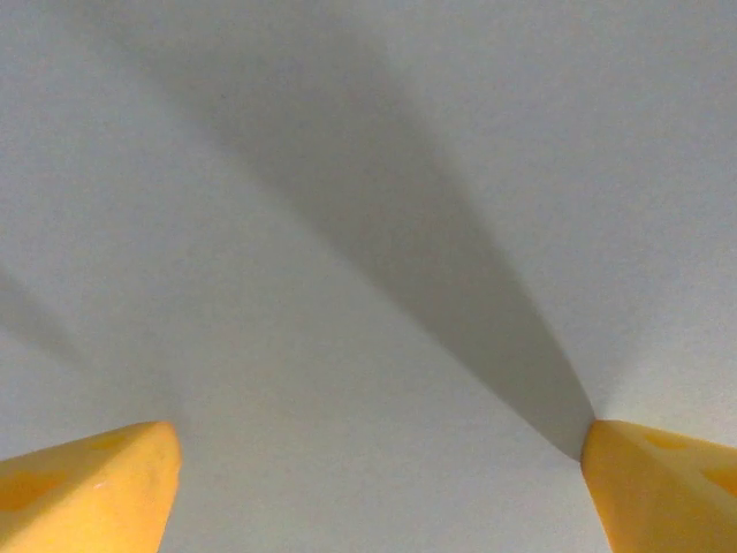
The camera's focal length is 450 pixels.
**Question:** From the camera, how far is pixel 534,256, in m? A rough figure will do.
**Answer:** Close to 0.08m.

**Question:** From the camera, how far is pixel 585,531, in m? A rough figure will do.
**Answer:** Close to 0.10m.

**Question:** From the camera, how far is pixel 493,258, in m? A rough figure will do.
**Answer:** Close to 0.08m.

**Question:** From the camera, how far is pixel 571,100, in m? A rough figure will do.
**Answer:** Close to 0.07m.

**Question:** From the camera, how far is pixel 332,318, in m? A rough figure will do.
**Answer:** Close to 0.09m.

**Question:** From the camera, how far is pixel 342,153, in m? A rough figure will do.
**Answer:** Close to 0.07m.

